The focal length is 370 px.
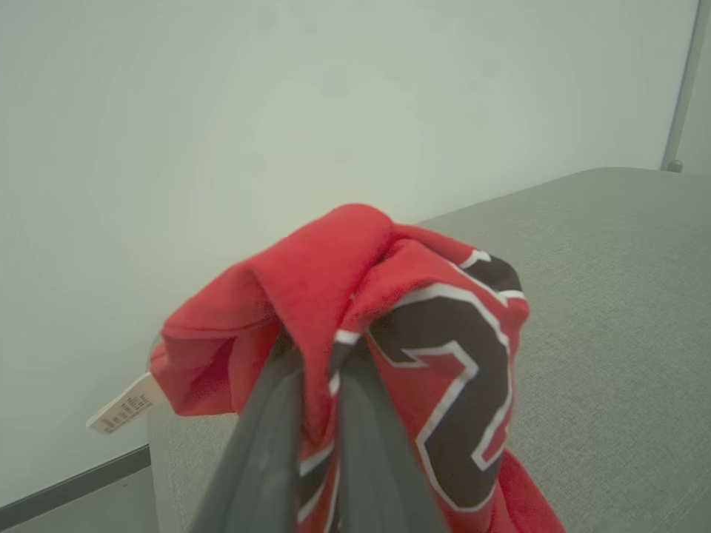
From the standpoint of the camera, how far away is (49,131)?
418 mm

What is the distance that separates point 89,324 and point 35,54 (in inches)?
13.93

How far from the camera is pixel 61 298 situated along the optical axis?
483 mm

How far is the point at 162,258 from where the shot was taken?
0.530 metres

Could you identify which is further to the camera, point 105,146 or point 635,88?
point 635,88

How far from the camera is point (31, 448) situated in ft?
1.733

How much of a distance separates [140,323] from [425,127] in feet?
1.902

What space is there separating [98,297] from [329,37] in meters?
0.503

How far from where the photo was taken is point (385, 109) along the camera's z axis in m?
0.601

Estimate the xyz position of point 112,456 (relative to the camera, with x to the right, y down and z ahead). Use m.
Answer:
(-0.448, 0.349, 0.603)

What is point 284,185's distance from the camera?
0.577 meters

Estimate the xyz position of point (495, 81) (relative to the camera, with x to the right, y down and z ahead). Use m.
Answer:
(0.251, -0.333, 0.675)

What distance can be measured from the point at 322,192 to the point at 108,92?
1.045ft

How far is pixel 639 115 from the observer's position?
2.944 ft

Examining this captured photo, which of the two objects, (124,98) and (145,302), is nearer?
(124,98)

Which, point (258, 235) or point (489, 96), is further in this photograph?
point (489, 96)

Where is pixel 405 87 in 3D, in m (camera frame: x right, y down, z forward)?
(0.081, -0.289, 0.604)

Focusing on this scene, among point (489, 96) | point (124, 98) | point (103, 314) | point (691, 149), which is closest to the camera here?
point (124, 98)

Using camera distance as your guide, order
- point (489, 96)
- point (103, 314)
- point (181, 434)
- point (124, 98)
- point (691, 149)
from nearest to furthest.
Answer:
1. point (181, 434)
2. point (124, 98)
3. point (103, 314)
4. point (489, 96)
5. point (691, 149)

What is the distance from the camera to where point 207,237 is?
551 mm

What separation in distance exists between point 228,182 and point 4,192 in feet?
0.905

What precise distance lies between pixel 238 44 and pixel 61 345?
1.645 ft

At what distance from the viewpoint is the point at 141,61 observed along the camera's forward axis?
43.6cm
